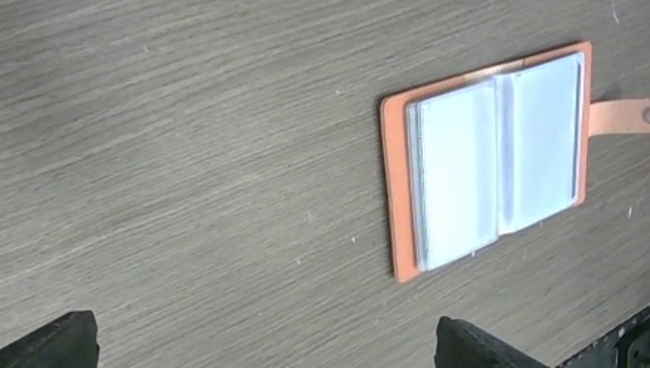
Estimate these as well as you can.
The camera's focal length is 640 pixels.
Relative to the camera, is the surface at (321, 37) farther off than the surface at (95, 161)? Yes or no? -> yes
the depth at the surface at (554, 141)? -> 39.8 cm
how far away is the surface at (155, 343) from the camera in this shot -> 28.9 cm
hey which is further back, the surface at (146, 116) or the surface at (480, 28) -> the surface at (480, 28)
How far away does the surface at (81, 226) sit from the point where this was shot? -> 25.9 cm
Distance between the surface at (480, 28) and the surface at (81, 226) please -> 23.3 cm
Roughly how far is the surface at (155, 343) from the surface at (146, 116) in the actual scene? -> 10.6 cm
